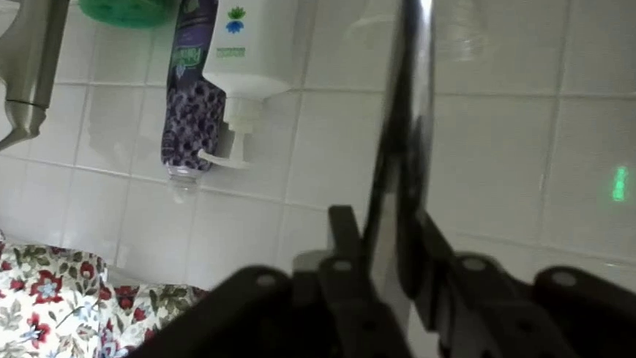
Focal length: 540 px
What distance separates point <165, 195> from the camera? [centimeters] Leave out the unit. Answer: 59.5
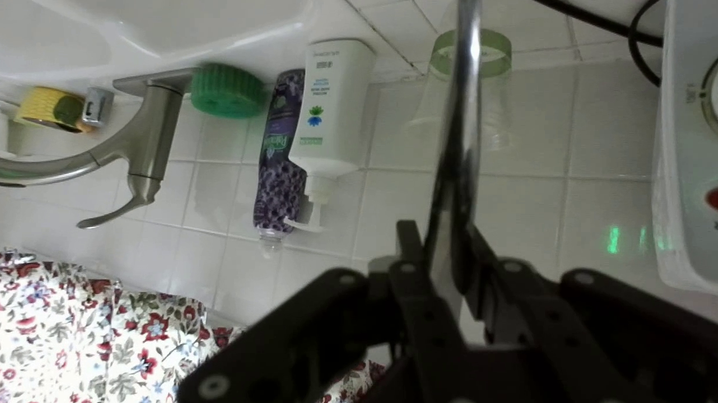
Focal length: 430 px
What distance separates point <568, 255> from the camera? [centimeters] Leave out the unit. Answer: 39.3
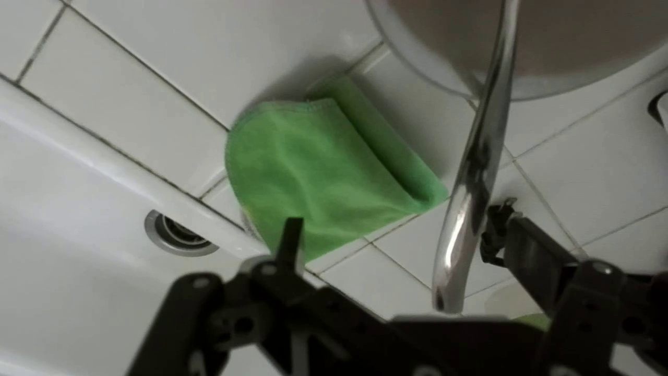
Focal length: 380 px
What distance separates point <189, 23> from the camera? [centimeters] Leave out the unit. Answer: 18.2
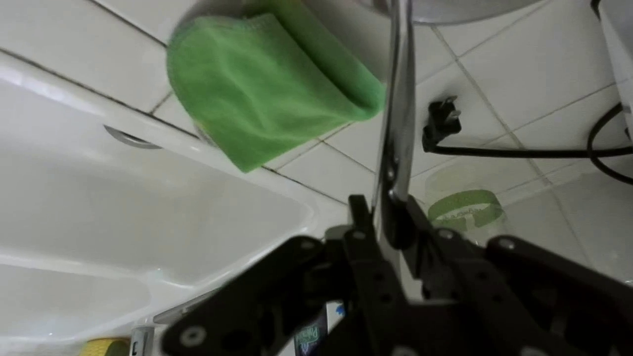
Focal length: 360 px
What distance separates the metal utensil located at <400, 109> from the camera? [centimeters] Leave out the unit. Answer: 14.9
